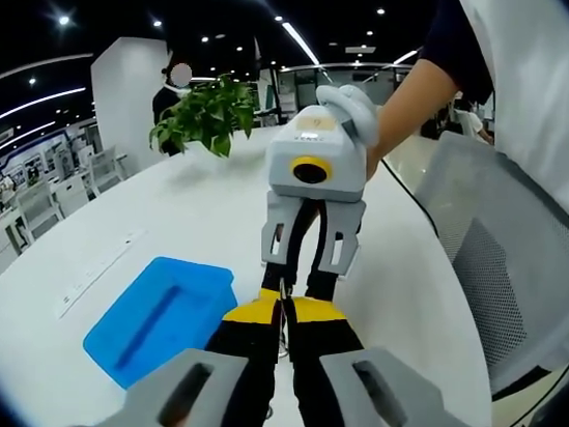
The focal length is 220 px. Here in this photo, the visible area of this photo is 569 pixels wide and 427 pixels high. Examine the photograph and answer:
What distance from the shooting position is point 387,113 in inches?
8.57

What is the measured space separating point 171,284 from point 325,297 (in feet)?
0.711

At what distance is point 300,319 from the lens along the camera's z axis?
0.086 m

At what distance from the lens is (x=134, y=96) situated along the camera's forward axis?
225.6cm

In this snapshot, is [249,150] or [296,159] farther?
[249,150]

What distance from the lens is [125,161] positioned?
2.383m

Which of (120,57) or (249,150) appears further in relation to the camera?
(120,57)

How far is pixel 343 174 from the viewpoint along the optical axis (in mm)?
144

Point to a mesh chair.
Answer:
(494,262)

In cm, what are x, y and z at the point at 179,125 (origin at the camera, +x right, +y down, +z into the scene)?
(-34.9, -28.7, 62.6)

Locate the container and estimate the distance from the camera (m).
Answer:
(160,317), 0.222 m

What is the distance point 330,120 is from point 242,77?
17.511 ft

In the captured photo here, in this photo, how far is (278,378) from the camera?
6.26 inches

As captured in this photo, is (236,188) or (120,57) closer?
(236,188)

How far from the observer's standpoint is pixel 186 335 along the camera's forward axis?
202 mm

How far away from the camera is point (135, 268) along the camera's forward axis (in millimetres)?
309

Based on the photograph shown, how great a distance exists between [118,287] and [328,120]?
14.84 inches

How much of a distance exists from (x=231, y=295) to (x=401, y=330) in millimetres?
188

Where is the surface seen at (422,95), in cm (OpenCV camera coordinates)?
(17.4, -14.3, 20.3)
